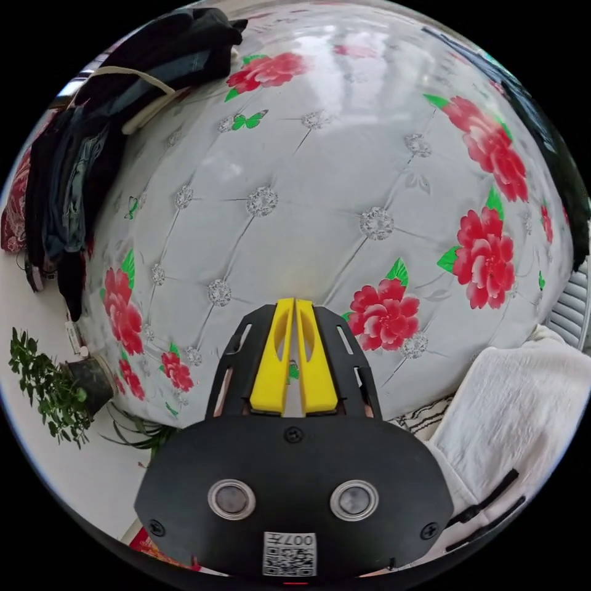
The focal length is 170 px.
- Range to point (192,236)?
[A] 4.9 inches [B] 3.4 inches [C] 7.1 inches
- [C] 7.1 inches
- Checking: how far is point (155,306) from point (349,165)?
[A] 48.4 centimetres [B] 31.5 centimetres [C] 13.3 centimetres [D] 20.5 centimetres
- [B] 31.5 centimetres
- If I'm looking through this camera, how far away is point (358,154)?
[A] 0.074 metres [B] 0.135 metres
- [B] 0.135 metres
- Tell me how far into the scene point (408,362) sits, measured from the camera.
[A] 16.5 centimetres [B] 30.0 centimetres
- [A] 16.5 centimetres
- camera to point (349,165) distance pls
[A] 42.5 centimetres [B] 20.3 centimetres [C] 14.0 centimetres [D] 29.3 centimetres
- [C] 14.0 centimetres
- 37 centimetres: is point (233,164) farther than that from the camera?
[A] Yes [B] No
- [B] No
